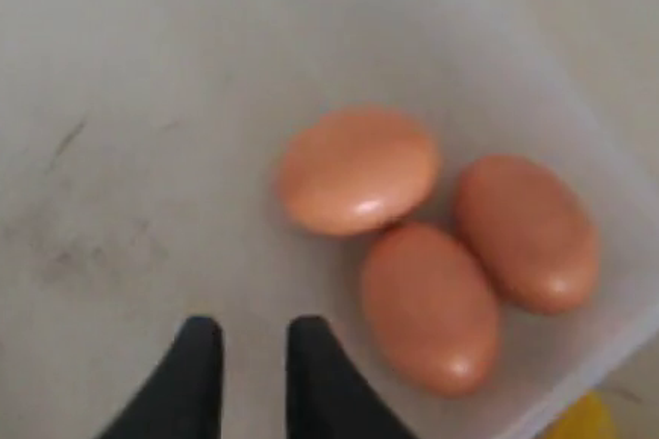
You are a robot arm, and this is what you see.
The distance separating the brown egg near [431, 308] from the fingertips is 13.3 cm.
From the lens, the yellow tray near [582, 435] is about 26.7 cm away.
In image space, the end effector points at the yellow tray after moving down.
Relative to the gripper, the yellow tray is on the right.
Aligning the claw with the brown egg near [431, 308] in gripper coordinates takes 5.4 cm right and 5.4 cm down.
